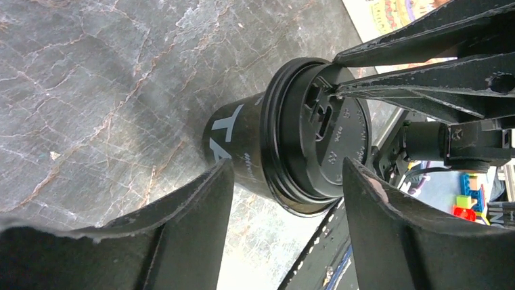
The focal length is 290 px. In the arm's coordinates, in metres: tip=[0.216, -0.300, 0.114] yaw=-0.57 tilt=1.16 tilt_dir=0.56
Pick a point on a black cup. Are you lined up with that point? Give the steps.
Black cup: pixel (287, 132)
Going straight down, the gripper lands at: (287, 164)
Gap right in the image ≈ -0.002 m
Gap up in the image ≈ 0.016 m
Image right, in the arm's axes = (cos(yaw), sin(yaw)) = (cos(-0.57), sin(-0.57)) = (0.842, -0.540)
Image up, in the arm's axes = (-sin(yaw), cos(yaw)) = (0.540, 0.842)
Move = gap right × image right + gap up × image up = -0.002 × (0.842, -0.540) + 0.016 × (0.540, 0.842) = (0.007, 0.015) m
Target = tip + move = (0.216, -0.300) + (0.007, 0.015) = (0.223, -0.285) m
Distance to move = √(0.007² + 0.015²) = 0.017 m
Lined up (within 0.02 m)? 0.017 < 0.02, so yes
